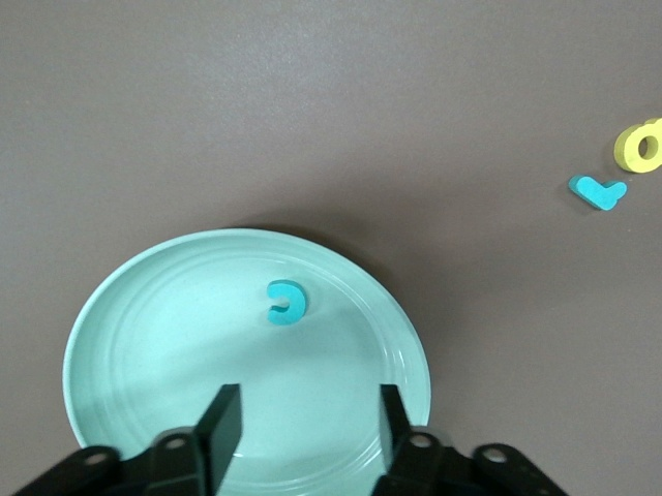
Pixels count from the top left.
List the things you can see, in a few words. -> A plate, two blue pieces, a yellow piece, black gripper fingers
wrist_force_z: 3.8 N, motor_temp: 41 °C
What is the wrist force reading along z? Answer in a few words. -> 3.8 N
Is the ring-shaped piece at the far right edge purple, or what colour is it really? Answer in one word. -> Yellow
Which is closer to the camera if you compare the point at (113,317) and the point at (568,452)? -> The point at (113,317).
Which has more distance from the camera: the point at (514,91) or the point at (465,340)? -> The point at (465,340).
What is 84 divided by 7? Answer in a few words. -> It is 12
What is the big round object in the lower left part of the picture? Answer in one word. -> Plate
